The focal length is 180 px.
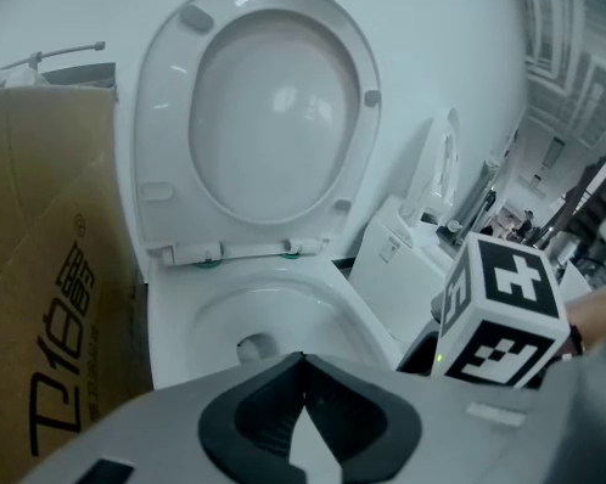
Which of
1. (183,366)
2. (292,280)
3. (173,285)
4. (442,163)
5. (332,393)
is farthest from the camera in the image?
(442,163)

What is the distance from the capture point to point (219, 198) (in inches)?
9.82

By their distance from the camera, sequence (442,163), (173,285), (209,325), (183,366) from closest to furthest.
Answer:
1. (183,366)
2. (173,285)
3. (209,325)
4. (442,163)

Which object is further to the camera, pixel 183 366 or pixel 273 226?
pixel 273 226

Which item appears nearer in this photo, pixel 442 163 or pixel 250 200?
pixel 250 200

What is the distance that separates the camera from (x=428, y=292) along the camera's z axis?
0.651 meters

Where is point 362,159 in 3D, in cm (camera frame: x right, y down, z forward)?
(10.9, -15.4, 32.6)

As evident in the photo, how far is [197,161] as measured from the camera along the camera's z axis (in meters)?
0.207

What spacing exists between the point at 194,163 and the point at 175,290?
0.586 ft

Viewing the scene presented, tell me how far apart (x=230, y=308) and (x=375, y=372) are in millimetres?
322

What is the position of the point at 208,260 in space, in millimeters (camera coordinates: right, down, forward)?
(-153, 28, 277)

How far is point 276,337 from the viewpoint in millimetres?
404

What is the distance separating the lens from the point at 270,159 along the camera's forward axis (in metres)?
0.261

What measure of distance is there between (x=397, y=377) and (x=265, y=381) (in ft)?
0.194

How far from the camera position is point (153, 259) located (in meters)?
0.245

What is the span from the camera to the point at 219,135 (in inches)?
8.18

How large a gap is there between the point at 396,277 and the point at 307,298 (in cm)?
53.5

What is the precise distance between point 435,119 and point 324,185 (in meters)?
0.728

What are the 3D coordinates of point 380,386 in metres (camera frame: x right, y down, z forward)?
(0.033, 0.059, 0.059)

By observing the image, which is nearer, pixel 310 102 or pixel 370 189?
pixel 310 102

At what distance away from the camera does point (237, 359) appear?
335mm

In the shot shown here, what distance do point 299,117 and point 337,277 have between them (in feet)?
1.006

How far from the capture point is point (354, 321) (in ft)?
1.058
